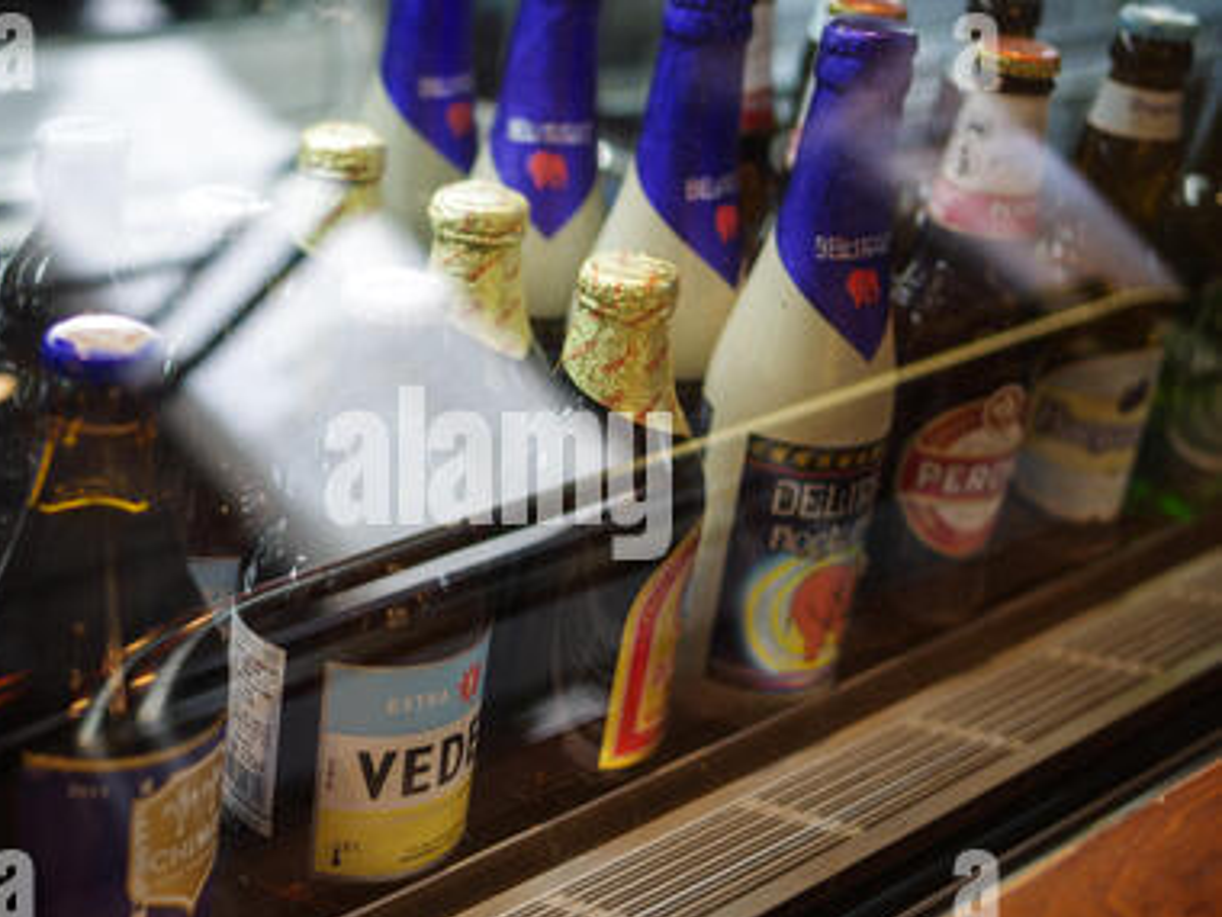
sensor-to-blue label @ (844, 210) distance (centimeters): 77.6
camera distance difference the brown glass bottle @ (950, 316) vs the yellow bottle cap @ (477, 213) (centimeters): 18.7
depth reading for the point at (673, 555) (centimeters): 72.8
point-to-point distance the gold foil bottle cap @ (625, 336)–the point at (673, 555) (centimeters): 7.4
the gold foil bottle cap @ (625, 336) z distance from camera (centimeters): 69.8
the point at (561, 487) distance to camera (centimeters): 70.4
distance from the blue label @ (844, 210) to the brown glass bottle @ (950, 316) (centimeters): 11.2
